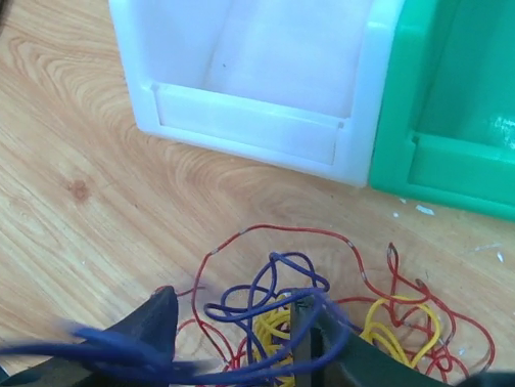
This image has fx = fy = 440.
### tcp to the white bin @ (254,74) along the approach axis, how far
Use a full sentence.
The gripper's remaining advance to be level with the white bin @ (254,74) is 14.8 centimetres.

